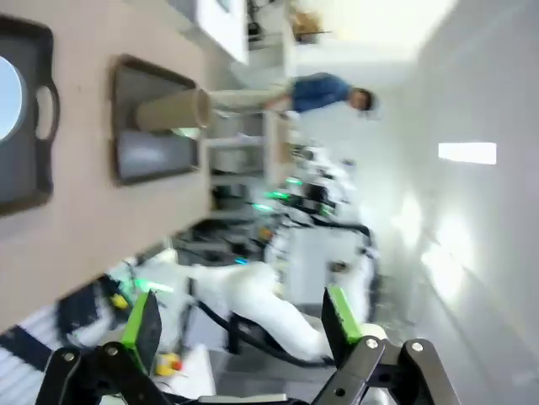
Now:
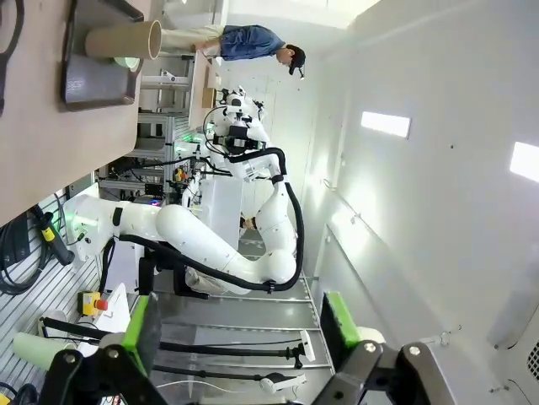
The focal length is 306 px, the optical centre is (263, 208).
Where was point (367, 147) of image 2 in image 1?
[451, 181]
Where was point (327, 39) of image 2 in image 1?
[394, 75]
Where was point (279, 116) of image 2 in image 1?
[360, 161]
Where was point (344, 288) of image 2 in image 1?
[440, 332]
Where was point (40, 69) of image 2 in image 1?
[89, 149]
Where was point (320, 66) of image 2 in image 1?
[396, 102]
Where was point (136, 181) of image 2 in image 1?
[219, 242]
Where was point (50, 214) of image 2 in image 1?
[119, 282]
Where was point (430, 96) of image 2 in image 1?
[503, 117]
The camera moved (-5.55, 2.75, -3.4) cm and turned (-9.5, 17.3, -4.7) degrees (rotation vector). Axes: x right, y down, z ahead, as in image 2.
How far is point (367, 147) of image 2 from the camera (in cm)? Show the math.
In image 1: (451, 181)
Lens distortion: too large to triangulate
Depth by eye: about 363.6 cm
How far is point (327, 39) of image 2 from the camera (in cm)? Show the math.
In image 1: (394, 75)
Lens distortion: too large to triangulate
Depth by eye: about 464.6 cm
